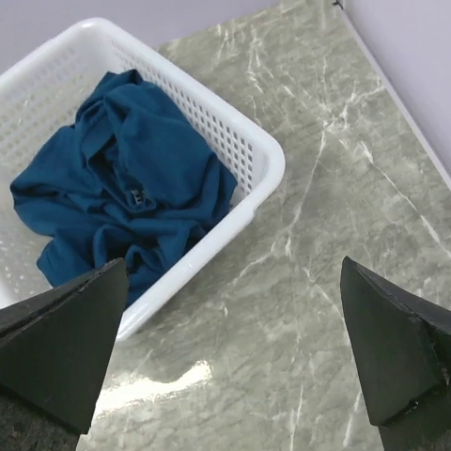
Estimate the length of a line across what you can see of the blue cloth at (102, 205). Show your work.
Physical size ≈ 19.8 cm
Endpoints: (39, 266), (188, 123)
Apparent size = √((188 - 39)² + (266 - 123)²) = 207 px
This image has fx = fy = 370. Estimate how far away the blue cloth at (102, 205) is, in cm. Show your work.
Distance = focal length · physical size / apparent size = 370 · 19.8 / 207 = 35.4 cm
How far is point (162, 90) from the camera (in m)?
0.396
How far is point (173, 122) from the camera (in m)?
0.370
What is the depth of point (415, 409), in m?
0.083
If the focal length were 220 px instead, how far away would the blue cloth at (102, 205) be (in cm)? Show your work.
Distance = focal length · physical size / apparent size = 220 · 19.8 / 207 = 21.0 cm
